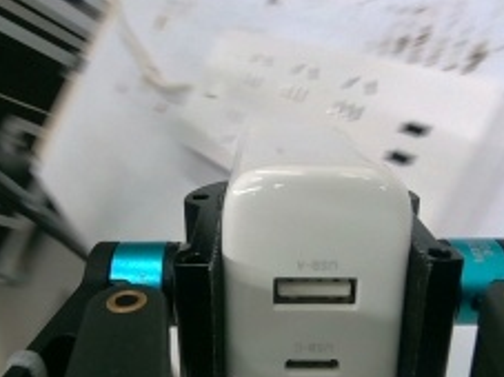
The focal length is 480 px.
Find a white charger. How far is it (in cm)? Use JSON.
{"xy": [316, 225], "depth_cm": 7.9}
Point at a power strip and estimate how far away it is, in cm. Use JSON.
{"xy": [438, 123], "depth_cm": 20.2}
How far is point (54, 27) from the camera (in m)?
2.279
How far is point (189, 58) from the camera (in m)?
0.423
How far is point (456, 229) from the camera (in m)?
0.198
